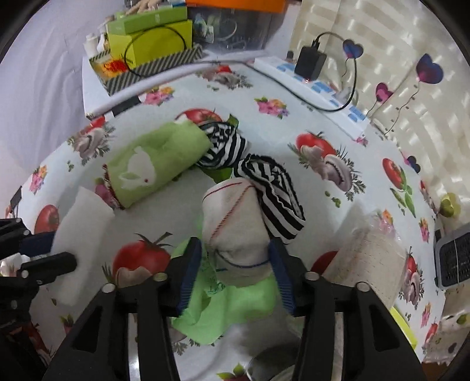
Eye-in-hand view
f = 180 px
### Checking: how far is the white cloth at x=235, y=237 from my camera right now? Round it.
0.11 m

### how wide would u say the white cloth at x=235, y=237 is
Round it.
0.04 m

